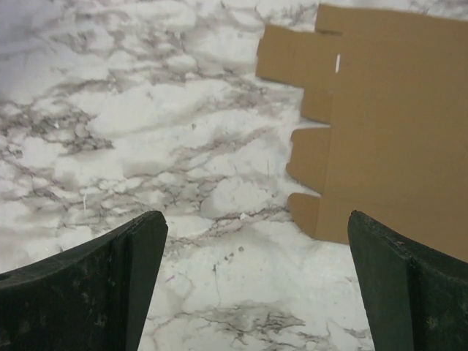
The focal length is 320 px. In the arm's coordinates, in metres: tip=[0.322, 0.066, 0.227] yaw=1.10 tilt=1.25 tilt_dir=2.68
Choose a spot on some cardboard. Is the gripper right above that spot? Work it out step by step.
Cardboard: at (414, 84)
Going straight down, the gripper lands at: (273, 265)
Error right in the image ~ 0.184 m
Error up in the image ~ 0.222 m
Image right, in the arm's axes = (cos(yaw), sin(yaw)) = (cos(1.10), sin(1.10)) = (0.454, 0.891)
Image up, in the arm's axes = (-sin(yaw), cos(yaw)) = (-0.891, 0.454)
Move = error right * image right + error up * image up = 0.184 * (0.454, 0.891) + 0.222 * (-0.891, 0.454) = (-0.114, 0.265) m
Target = tip + move = (0.322, 0.066) + (-0.114, 0.265) = (0.208, 0.331) m
Distance to move = sqrt((-0.114)**2 + 0.265**2) = 0.288 m
Lined up (within 0.02 m)? 0.288 >= 0.02, so no
